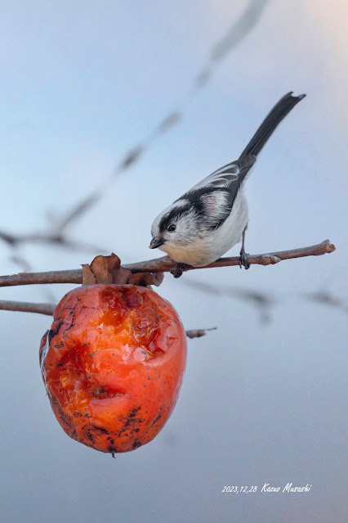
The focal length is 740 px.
Operator: What's the z-distance of the bird from the camera in cm? Number only.
Robot: 45.0
Operator: How much more depth does the spot at pixel x=197, y=255 have than the ripe orange persimmon located at x=113, y=364 in cm? Number only.
Robot: 9.4
Operator: camera to the spot at pixel x=124, y=326 distance pls
I need it in cm. Number only.
Robot: 32.8
